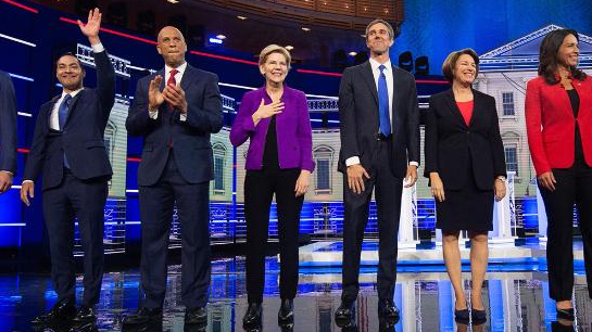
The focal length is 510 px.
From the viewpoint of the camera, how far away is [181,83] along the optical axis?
9.46 feet

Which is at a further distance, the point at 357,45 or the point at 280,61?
the point at 357,45

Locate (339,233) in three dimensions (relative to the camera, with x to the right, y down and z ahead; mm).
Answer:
(1199, 1809, 13367)

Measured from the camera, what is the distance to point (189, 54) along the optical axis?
37.3ft

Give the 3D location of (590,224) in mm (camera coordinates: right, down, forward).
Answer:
(1460, 282, 2345)

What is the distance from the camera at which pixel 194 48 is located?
40.1 ft

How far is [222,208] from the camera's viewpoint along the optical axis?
1166 centimetres

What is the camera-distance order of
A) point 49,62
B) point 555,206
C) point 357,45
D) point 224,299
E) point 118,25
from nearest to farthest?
point 555,206, point 224,299, point 49,62, point 118,25, point 357,45

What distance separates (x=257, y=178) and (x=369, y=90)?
0.76m

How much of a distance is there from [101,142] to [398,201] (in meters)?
1.70

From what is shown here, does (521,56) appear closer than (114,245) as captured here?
No

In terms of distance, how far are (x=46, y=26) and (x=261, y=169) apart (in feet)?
26.1

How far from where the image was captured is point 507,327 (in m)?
2.21

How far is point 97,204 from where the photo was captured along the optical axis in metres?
3.06

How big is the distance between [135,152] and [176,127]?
309 inches

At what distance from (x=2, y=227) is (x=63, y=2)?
17.0 feet

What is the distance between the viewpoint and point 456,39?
1361 centimetres

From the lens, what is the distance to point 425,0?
13737mm

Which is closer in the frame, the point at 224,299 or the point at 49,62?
the point at 224,299

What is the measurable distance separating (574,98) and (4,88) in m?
2.95

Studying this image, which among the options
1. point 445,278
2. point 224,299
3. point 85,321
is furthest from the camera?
point 445,278

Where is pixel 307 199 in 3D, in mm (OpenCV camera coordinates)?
(374, 876, 13119)

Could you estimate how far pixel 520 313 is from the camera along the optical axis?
257 cm
